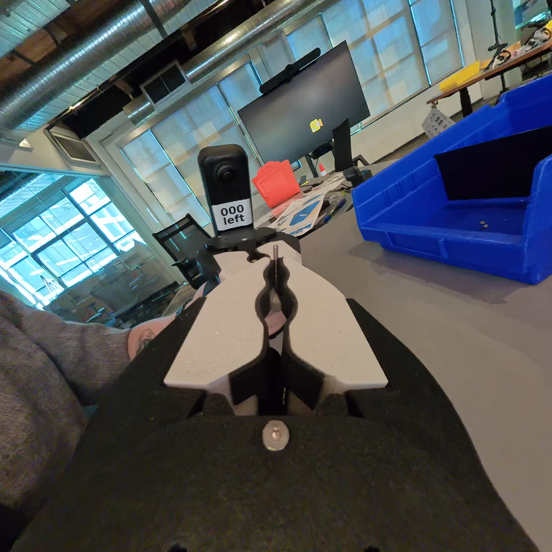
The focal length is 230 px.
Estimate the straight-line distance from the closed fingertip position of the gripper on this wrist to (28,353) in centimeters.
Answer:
37.2

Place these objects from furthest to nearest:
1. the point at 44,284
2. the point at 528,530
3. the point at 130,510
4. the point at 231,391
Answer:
the point at 44,284 → the point at 528,530 → the point at 231,391 → the point at 130,510

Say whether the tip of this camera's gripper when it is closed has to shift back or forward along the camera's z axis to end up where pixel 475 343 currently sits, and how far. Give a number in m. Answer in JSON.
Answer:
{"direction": "forward", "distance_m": 0.029}

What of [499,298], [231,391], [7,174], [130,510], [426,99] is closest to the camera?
[130,510]

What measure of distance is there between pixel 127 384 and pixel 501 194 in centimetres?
42.1

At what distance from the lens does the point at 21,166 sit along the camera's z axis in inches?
103.39

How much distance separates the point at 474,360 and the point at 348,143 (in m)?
2.314

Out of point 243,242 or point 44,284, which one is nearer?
point 243,242

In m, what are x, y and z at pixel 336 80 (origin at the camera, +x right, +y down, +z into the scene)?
(0.832, -2.689, 3.183)

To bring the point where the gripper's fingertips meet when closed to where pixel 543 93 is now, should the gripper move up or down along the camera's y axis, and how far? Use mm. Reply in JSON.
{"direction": "up", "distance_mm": 235}

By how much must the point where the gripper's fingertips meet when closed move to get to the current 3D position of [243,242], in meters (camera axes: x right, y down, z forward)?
(-0.029, -0.023, 0.070)

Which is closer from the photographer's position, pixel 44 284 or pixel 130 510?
pixel 130 510

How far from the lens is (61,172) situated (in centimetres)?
319.4

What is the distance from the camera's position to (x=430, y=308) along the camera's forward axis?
0.221 metres

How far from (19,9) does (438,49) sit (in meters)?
6.217

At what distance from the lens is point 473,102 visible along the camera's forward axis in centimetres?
481.5

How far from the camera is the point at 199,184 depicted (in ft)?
15.334

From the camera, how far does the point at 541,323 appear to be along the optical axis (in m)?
0.162

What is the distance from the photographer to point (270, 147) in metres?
3.407

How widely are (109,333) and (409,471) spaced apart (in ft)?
1.506

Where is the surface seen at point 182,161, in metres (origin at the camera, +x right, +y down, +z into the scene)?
(-1.877, -2.285, 4.631)

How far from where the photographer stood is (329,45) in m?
4.254

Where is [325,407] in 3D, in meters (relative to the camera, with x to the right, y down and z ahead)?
(0.012, 0.033, 0.058)

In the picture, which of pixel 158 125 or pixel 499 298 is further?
pixel 158 125

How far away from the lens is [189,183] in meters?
4.775

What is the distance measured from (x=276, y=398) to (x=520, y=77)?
7246mm

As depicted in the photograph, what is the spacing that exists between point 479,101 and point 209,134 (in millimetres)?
5573
